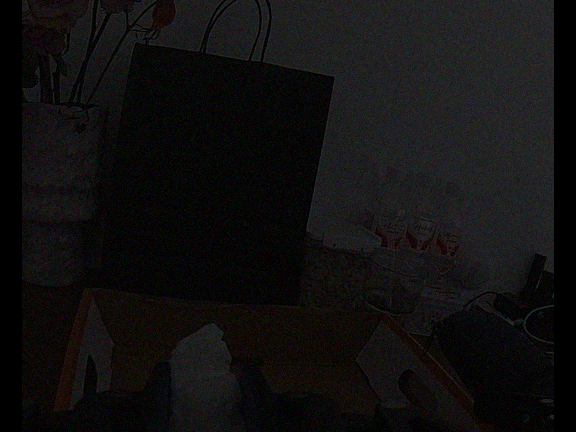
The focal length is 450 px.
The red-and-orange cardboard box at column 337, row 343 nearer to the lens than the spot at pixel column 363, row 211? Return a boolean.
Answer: true
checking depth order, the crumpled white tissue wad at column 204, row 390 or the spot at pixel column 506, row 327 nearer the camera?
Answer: the crumpled white tissue wad at column 204, row 390
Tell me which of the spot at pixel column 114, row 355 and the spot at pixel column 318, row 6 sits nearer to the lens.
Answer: the spot at pixel column 114, row 355
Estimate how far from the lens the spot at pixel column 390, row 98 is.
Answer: approximately 696 mm
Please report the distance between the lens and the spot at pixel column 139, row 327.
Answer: approximately 417 mm
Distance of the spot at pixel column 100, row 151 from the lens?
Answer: approximately 532 mm
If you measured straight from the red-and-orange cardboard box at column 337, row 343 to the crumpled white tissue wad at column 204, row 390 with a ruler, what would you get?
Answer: approximately 388 mm
